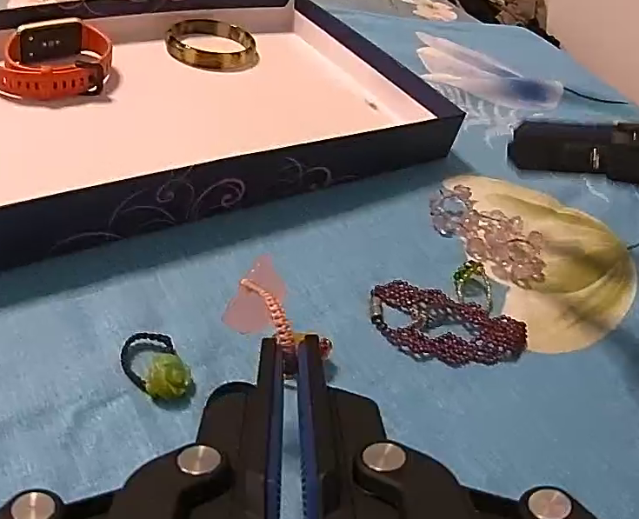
1. Please give distance of the dark blue tray at [158, 213] from the green ornament at [158, 364]. Answer in cm. Answer in JSON.
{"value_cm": 6.9}
2. Checking: how far is pixel [412, 109] from my camera right now, in cm? Answer in JSON.
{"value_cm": 32.3}
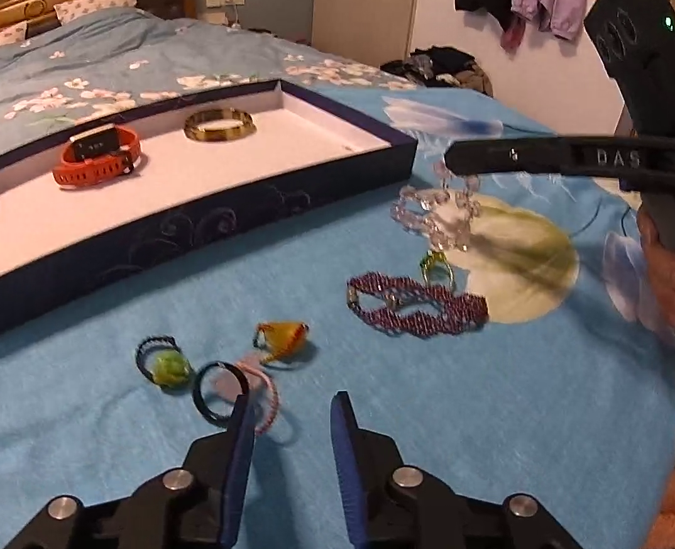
3. Please give distance of pixel [134, 367] from the navy tray at [185, 216]. Answer in cm. Answer in JSON.
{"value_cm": 7.8}
4. Checking: how far is the navy tray at [185, 216] from my camera right now, in cm? Answer in JSON.
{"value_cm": 17.7}
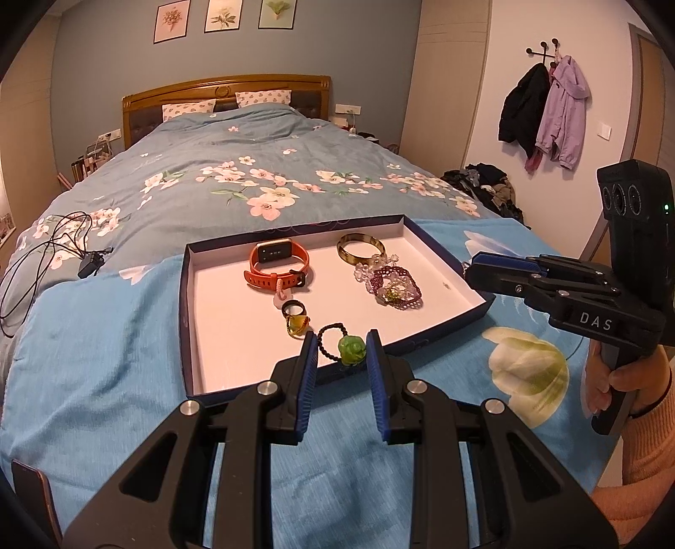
5. Please give distance of the green stone at [346, 349] from the orange watch at [278, 266]. Answer in cm. Answer in JSON.
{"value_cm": 18.5}
6. Checking: how far is the green stone at [346, 349] from my camera right now, in cm? Answer in JSON.
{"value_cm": 12.5}
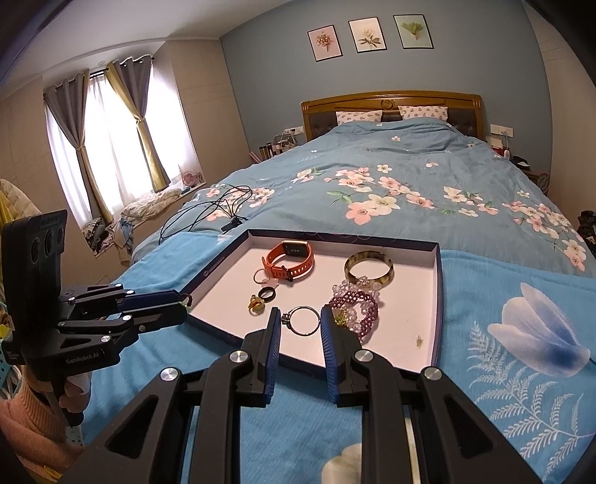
7. Please give distance of pixel [255, 368] from pixel [442, 421]. Answer in cm. Answer in JSON.
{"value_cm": 6.6}
8. Checking: how far is pixel [442, 421] from my camera right now, in cm? Answer in JSON.
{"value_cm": 4.3}
